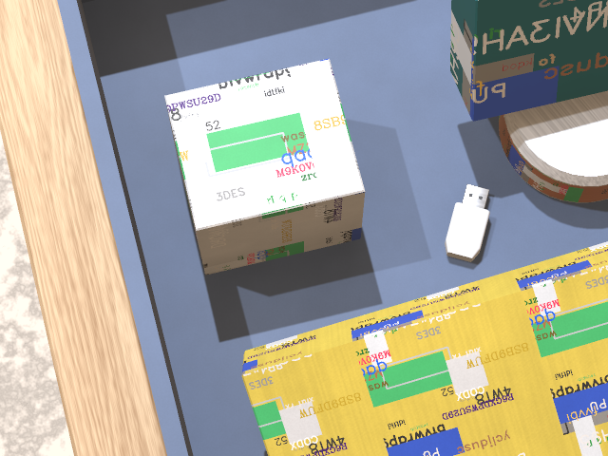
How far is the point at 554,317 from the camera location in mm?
795

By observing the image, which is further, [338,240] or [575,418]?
[338,240]

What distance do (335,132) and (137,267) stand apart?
126 mm

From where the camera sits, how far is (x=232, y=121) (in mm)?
863

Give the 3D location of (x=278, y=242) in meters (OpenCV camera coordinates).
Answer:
(-0.013, 0.007, 0.898)

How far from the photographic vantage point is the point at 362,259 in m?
0.924

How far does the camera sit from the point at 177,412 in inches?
30.76

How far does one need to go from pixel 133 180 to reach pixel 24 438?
67.1 centimetres

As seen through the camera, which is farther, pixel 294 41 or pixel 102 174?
pixel 294 41

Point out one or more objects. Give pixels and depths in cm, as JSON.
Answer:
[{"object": "USB stick", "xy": [467, 224], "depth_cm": 91.9}]

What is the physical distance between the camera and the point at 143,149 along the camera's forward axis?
37.11 inches

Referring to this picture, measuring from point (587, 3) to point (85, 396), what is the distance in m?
0.319

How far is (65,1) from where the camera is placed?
84.1cm

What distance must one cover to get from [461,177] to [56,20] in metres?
0.237

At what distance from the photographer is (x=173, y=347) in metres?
0.910

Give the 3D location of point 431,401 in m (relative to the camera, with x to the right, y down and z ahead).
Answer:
(0.058, 0.078, 0.803)

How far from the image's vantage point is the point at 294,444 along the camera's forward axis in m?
0.807

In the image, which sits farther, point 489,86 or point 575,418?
point 489,86
